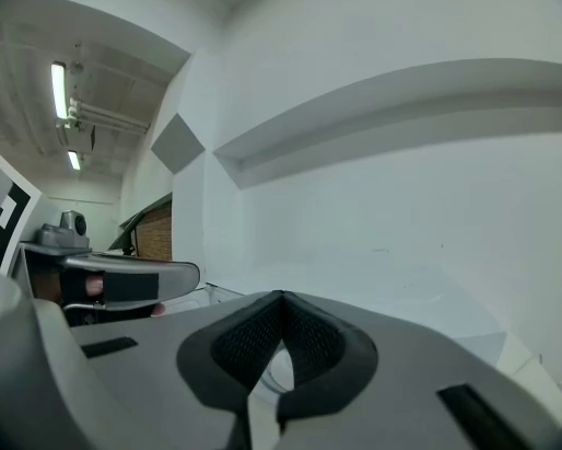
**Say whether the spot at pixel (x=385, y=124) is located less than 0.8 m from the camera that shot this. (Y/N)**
Y

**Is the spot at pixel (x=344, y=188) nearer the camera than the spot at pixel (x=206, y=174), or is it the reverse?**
The spot at pixel (x=344, y=188)

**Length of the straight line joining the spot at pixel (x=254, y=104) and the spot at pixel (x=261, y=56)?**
0.280 m

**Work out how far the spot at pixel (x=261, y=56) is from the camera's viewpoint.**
0.501 m

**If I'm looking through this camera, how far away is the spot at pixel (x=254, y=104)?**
0.510 m

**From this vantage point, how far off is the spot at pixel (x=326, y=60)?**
0.343 m

